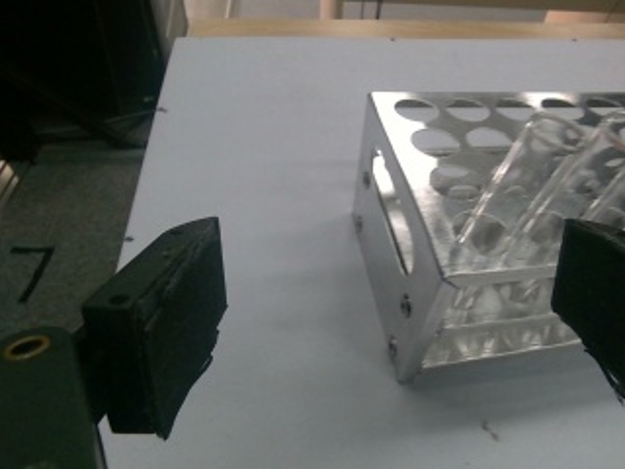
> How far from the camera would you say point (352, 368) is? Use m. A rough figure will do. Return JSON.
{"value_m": 0.18}
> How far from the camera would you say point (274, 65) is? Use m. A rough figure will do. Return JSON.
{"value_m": 0.36}
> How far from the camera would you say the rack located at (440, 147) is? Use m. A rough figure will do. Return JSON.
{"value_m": 0.16}
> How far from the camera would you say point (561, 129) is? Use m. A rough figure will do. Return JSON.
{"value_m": 0.17}
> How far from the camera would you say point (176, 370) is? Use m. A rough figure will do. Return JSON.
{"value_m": 0.08}
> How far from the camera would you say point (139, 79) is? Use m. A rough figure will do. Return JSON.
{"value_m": 1.37}
